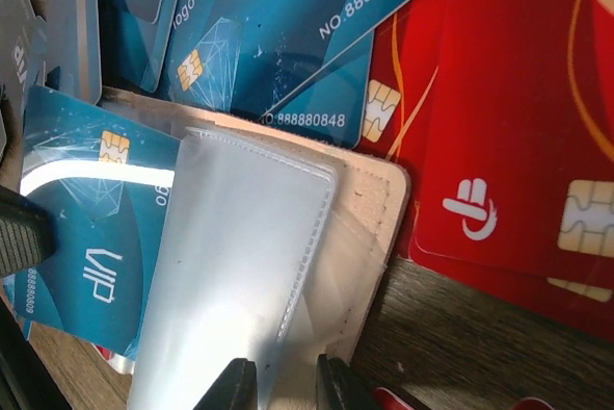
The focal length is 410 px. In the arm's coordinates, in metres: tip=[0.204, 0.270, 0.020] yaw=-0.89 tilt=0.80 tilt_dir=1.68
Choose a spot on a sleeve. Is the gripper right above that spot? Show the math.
Sleeve: at (230, 288)
Spot straight below the gripper: (292, 379)
Error right in the picture ≈ -0.016 m
Error up in the picture ≈ 0.021 m
Picture right, in the arm's axes = (cos(yaw), sin(yaw)) = (cos(-0.89), sin(-0.89)) = (0.629, -0.777)
Picture up, in the arm's axes = (-sin(yaw), cos(yaw)) = (0.777, 0.629)
Move = error right × picture right + error up × picture up = -0.016 × (0.629, -0.777) + 0.021 × (0.777, 0.629) = (0.006, 0.026) m
Goal = tip + move = (0.204, 0.270) + (0.006, 0.026) = (0.210, 0.296) m
Distance to move = √(0.006² + 0.026²) = 0.027 m
Lined up (within 0.02 m)? 0.027 ≥ 0.02, so no
